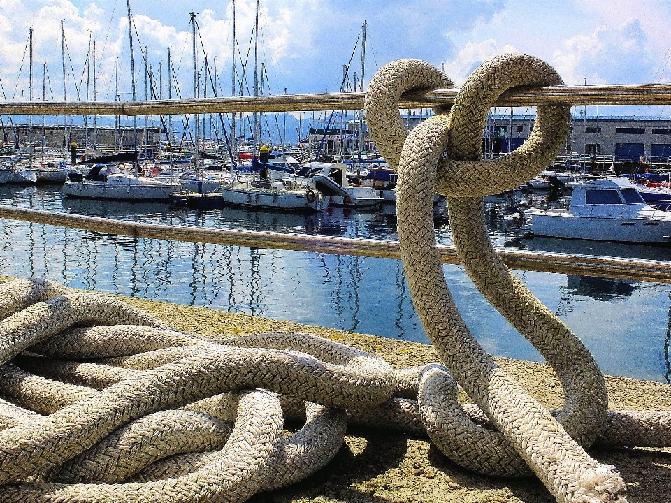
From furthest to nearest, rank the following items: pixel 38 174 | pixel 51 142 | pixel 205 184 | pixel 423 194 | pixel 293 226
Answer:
1. pixel 51 142
2. pixel 38 174
3. pixel 205 184
4. pixel 293 226
5. pixel 423 194

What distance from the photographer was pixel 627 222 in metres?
20.5

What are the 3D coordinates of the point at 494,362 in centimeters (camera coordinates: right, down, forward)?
(37, 26, 163)

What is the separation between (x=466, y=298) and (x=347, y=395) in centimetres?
857

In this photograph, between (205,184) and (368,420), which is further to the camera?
(205,184)

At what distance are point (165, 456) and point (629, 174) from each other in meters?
48.5

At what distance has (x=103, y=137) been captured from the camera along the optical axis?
251 feet

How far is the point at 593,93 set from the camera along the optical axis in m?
1.69

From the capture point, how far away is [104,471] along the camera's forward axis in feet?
4.55

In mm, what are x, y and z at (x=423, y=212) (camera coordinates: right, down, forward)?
(209, -93, 1639)

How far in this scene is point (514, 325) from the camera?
188 cm

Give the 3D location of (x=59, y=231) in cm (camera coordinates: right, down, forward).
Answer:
(-772, -56, 1941)

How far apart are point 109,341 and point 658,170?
4683 centimetres

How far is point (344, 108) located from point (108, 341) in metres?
1.06

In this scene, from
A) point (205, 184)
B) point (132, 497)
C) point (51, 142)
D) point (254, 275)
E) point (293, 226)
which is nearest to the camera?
point (132, 497)

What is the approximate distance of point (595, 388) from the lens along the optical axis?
5.69ft

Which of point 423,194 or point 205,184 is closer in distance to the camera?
point 423,194

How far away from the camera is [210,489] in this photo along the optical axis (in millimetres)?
1318

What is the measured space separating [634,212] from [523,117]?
42289mm

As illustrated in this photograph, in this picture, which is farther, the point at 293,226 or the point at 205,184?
the point at 205,184

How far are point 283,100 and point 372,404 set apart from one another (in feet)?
3.94

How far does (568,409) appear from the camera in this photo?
5.61 feet

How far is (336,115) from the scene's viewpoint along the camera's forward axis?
49719 mm
